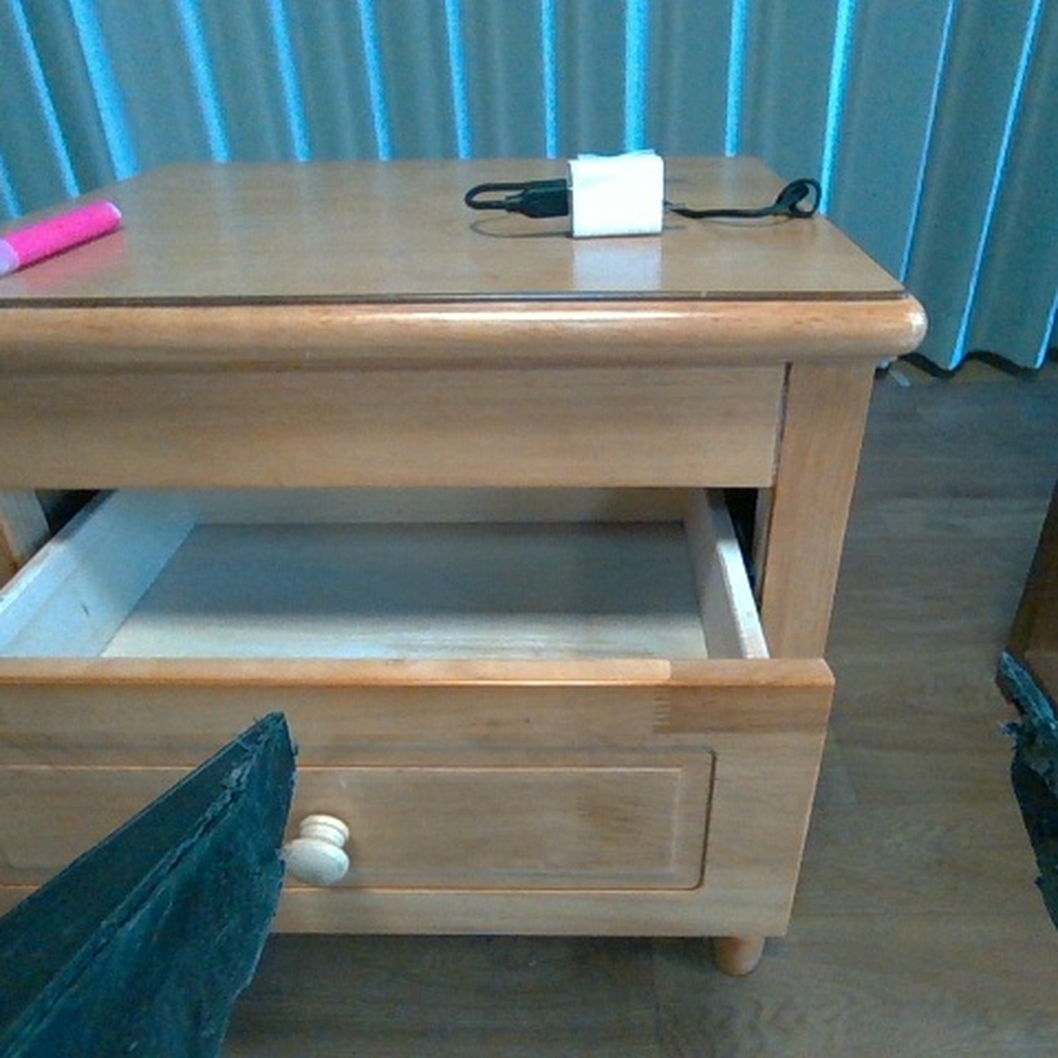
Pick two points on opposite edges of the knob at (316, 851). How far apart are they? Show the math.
True size ≈ 2.4 cm
Edge pixels: (316, 816), (316, 884)
Size in the image = 884 − 816 = 68 px
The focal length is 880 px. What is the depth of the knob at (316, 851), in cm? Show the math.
Depth = focal length × true size / size in the image = 880 × 2.4 / 68 = 31.1 cm
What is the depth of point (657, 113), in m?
1.417
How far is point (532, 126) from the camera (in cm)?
141.1
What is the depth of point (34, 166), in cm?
136.8
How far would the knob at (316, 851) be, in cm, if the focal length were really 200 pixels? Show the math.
Depth = focal length × true size / size in the image = 200 × 2.4 / 68 = 7.1 cm
